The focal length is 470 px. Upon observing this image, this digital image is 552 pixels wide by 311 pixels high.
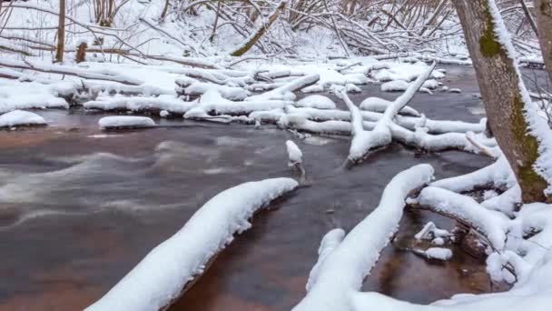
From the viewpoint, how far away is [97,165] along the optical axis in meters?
4.10

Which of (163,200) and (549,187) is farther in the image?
(163,200)

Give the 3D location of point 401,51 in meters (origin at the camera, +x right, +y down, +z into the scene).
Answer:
(3.51, -2.90, 13.20)

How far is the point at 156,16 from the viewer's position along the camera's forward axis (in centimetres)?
1273

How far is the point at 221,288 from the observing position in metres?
2.26

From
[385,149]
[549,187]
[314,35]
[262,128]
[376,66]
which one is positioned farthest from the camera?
[314,35]

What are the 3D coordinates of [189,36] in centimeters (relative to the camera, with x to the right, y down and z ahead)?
(-230, -314, 1251)

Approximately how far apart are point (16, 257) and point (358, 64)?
31.9 feet

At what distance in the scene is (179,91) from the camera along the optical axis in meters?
6.48

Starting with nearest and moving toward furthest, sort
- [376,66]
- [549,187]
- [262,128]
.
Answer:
1. [549,187]
2. [262,128]
3. [376,66]

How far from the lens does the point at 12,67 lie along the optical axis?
681 cm

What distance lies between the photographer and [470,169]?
427 centimetres

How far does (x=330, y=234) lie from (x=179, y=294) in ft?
2.81

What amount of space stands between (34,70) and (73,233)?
16.1 feet

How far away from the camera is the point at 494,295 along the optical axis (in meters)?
1.74

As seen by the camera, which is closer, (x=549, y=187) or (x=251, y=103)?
(x=549, y=187)

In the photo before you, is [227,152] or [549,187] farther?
[227,152]

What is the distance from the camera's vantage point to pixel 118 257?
2.52 m

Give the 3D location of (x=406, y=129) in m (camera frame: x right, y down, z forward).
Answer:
(1.31, -0.26, 4.73)

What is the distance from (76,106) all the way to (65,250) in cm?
408

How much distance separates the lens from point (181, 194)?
11.6 ft

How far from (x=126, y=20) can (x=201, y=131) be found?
7577mm

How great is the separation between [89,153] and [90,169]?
1.56 feet
